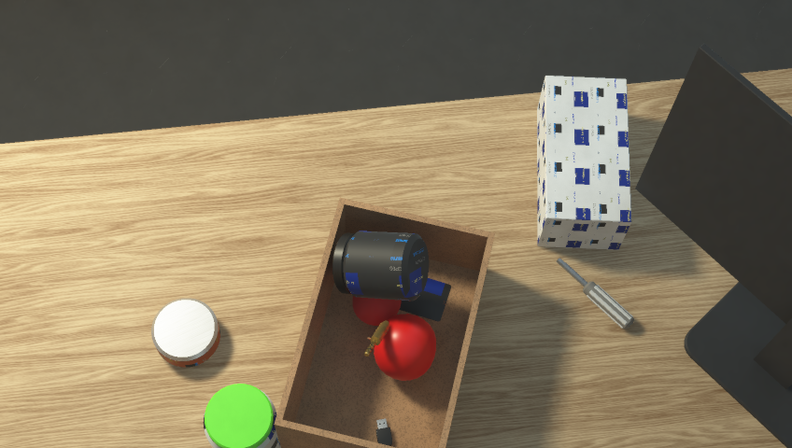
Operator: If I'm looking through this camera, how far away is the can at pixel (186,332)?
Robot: 1.58 meters or so.
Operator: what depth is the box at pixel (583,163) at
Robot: Somewhere near 1.61 meters.
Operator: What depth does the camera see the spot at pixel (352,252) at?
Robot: 1.50 meters or so.
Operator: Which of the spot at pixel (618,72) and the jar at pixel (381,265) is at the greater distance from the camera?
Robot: The spot at pixel (618,72) is deeper.
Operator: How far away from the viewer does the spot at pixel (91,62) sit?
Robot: 2.58 meters or so.
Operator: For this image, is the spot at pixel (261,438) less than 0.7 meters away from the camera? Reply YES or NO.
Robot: NO.
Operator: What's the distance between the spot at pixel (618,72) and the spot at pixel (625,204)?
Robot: 1.06 meters or so.
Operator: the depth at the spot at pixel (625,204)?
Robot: Looks like 1.59 meters.
